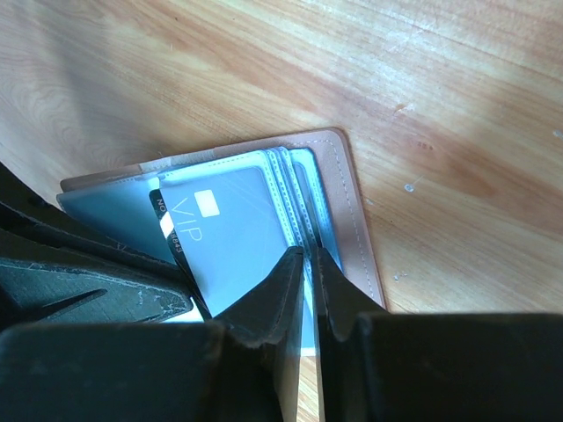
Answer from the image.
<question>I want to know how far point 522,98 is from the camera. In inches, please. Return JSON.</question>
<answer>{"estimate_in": 3.6}</answer>
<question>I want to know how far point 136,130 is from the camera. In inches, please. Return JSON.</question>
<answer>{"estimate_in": 7.8}</answer>
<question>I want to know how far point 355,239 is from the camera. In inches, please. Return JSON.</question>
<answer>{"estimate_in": 5.6}</answer>
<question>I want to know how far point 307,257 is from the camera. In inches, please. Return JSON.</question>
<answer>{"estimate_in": 5.9}</answer>
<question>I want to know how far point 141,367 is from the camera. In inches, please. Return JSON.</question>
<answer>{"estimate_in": 1.3}</answer>
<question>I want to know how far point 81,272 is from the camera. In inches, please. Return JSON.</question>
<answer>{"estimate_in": 6.2}</answer>
